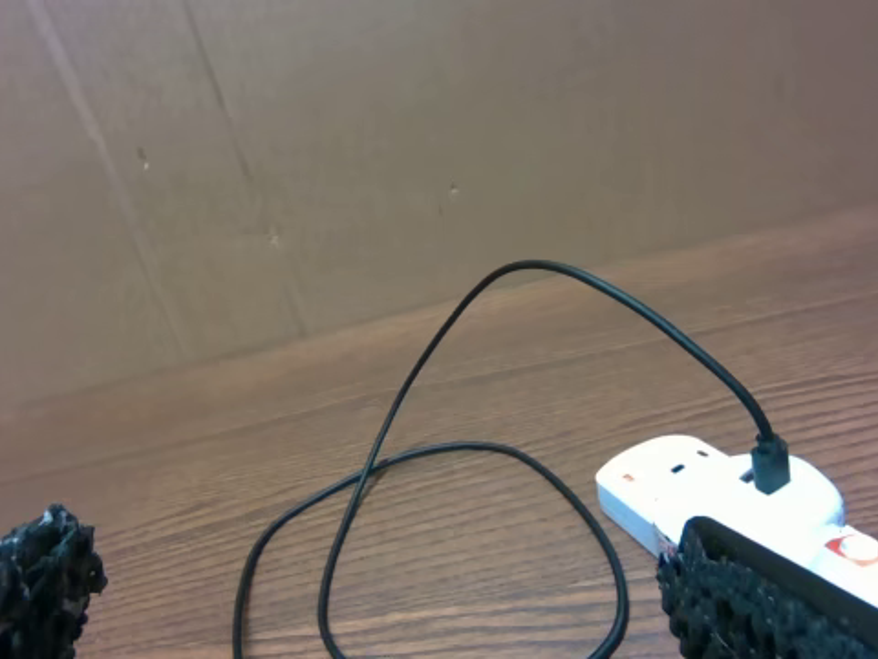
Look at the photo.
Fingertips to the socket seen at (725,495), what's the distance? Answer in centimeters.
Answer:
20.3 cm
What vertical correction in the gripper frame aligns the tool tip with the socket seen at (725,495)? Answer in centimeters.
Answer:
down 9.1 cm
